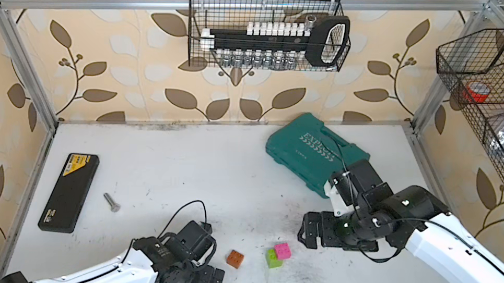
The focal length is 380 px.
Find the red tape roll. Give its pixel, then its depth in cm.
(477, 91), 81.6 cm
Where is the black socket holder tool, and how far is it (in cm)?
(325, 41), 85.6 cm
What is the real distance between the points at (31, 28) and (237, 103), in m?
0.615
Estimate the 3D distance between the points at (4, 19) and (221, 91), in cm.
60.4
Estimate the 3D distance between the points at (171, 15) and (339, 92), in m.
0.556
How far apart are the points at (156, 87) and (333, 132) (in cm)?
55.4
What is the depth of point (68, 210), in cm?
100.5
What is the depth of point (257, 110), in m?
1.229
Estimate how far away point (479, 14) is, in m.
0.940
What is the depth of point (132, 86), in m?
1.155
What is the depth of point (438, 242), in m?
0.494
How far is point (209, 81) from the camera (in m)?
1.142
